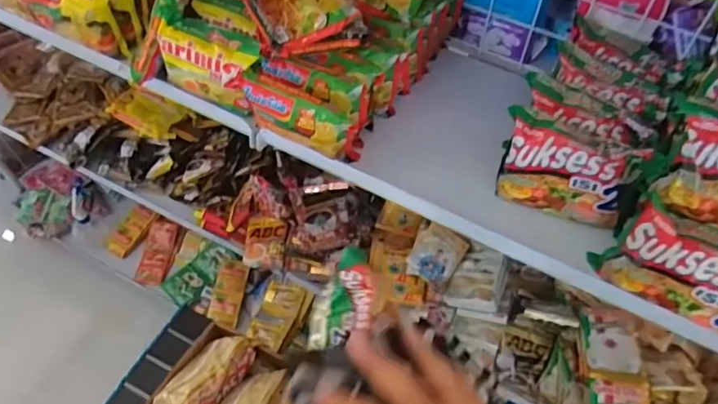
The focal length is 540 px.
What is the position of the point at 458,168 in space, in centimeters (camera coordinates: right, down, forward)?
(18.7, -6.3, 101.0)

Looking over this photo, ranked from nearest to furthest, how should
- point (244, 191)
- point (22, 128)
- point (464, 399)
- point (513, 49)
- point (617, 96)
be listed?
point (464, 399)
point (617, 96)
point (513, 49)
point (244, 191)
point (22, 128)

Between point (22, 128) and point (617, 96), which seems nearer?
point (617, 96)

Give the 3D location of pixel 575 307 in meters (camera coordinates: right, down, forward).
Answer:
(0.365, 0.177, 0.906)

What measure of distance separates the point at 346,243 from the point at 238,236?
0.208 metres

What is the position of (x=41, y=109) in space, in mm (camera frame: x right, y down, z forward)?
(-695, -202, 1195)

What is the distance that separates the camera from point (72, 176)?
4.920 feet

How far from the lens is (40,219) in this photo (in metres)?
1.458

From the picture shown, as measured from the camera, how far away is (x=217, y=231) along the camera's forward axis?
1038 mm

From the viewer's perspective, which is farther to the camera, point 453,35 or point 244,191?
point 244,191

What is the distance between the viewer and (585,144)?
1.847ft

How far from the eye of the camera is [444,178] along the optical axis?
102.7cm

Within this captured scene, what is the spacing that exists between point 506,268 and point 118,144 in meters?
0.807

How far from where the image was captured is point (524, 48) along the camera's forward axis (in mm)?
763

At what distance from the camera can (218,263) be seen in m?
1.397

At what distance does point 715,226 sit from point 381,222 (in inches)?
22.89

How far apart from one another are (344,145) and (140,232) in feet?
3.214

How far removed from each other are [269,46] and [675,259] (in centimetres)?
47.6

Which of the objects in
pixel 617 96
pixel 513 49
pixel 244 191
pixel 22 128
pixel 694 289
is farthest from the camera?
pixel 22 128

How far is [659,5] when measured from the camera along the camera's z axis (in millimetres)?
646

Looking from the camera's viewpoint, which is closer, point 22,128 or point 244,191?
point 244,191

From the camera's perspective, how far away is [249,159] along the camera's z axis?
3.572 feet

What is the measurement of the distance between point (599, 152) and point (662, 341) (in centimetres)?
46.9
